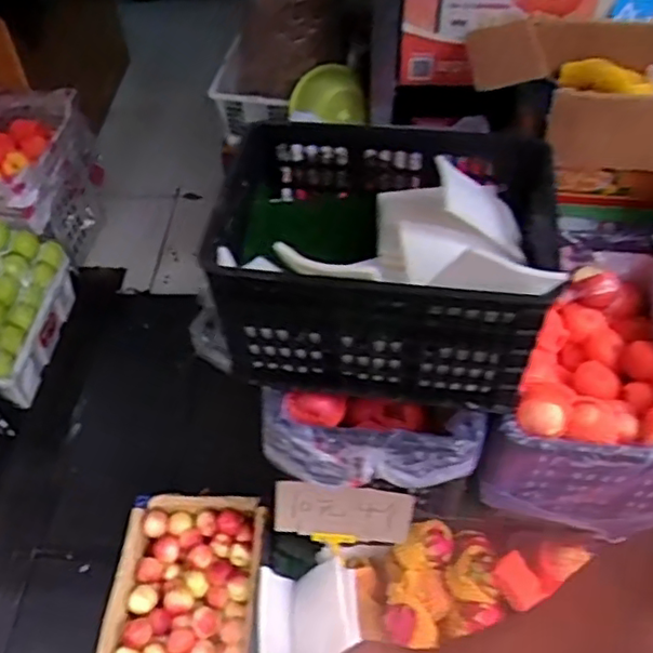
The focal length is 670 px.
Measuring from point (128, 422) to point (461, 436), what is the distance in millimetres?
1200

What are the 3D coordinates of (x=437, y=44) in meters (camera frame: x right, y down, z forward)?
(0.238, -0.606, 1.446)

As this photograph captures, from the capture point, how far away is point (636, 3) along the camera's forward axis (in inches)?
75.11

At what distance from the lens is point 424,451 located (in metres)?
1.086

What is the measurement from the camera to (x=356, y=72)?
1.661 metres

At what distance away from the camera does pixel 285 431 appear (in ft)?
3.579

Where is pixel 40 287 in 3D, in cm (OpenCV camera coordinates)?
(-80.2, -11.1, 188.4)

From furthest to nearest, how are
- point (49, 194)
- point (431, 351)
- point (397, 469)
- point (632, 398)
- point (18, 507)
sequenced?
point (49, 194)
point (18, 507)
point (632, 398)
point (397, 469)
point (431, 351)

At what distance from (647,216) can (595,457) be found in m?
0.583

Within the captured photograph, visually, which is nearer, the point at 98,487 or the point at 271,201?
the point at 271,201

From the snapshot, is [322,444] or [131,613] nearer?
[322,444]

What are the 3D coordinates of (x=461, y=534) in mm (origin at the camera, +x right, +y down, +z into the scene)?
(274, 423, 1366)

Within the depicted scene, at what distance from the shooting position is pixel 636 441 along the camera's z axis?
107.7cm

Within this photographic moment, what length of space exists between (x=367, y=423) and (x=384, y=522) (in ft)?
0.673

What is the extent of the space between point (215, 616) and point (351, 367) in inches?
24.56

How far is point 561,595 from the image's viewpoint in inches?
21.03

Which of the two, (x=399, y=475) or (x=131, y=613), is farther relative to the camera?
(x=131, y=613)

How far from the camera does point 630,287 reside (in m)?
1.345

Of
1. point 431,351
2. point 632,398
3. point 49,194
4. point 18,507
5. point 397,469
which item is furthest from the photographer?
point 49,194

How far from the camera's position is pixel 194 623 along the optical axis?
1.320m

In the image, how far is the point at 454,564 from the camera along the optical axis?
1.306m

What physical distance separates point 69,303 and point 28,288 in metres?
0.174

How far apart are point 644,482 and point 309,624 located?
2.240 feet
